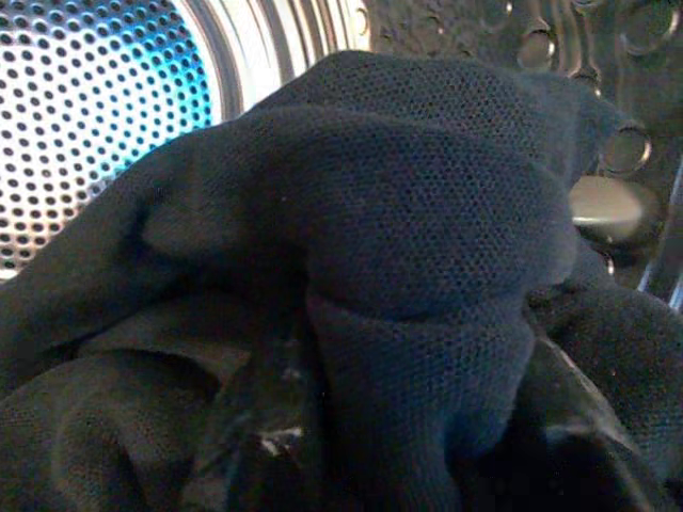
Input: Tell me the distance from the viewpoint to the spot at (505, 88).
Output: about 61 mm
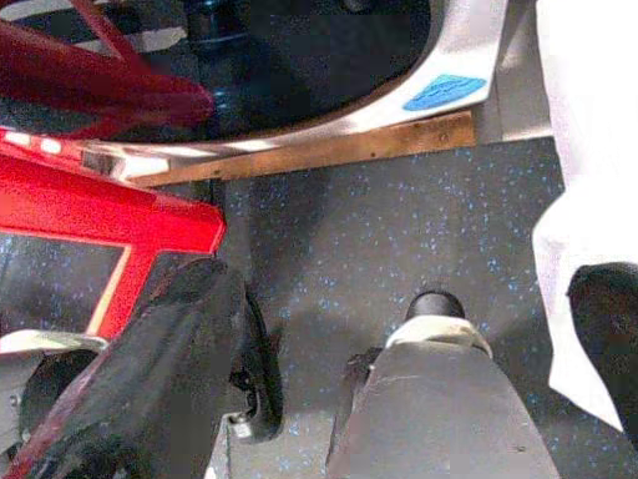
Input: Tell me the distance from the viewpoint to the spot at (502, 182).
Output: about 585 mm
